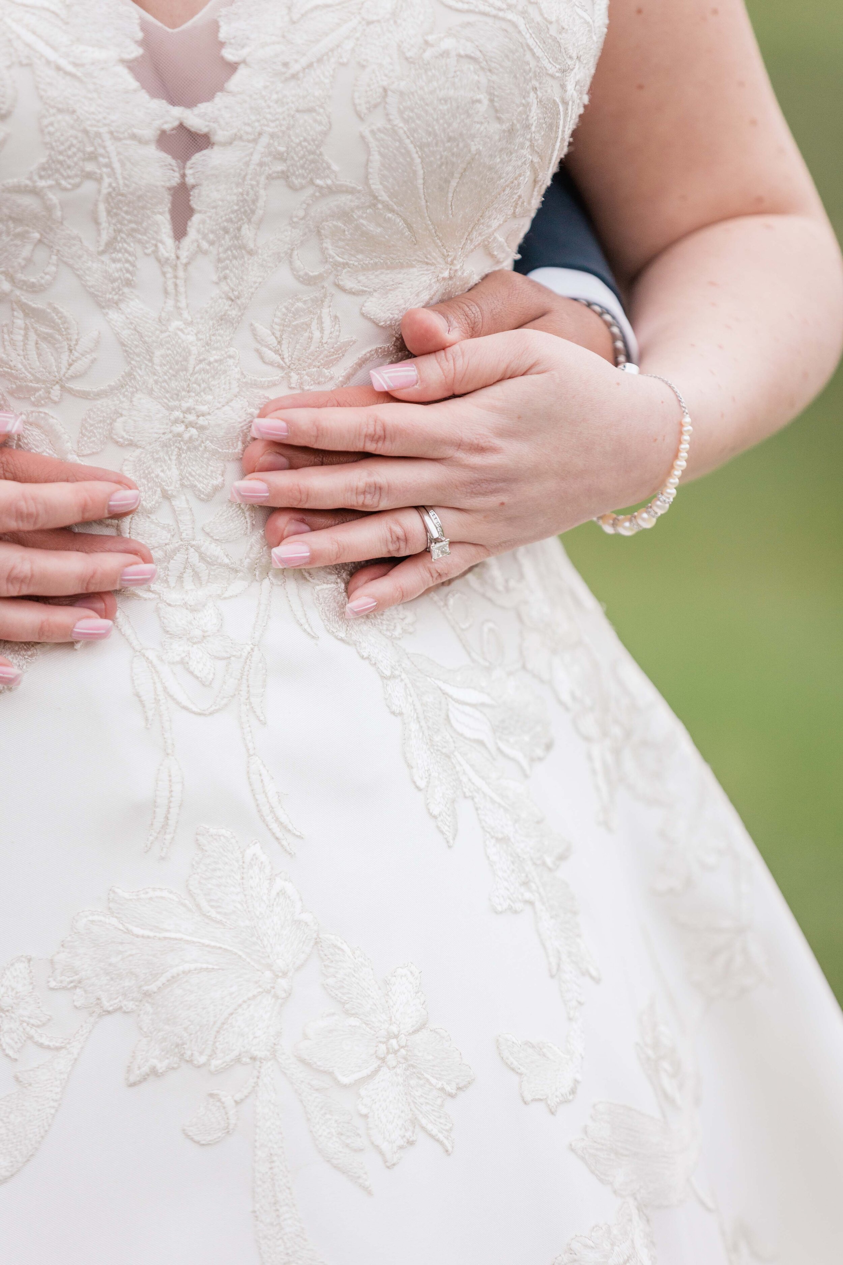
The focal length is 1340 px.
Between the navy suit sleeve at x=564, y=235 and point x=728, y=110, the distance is 82 millimeters.
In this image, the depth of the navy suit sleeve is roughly 562 millimeters.
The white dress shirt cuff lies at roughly 536 millimeters from the camera.
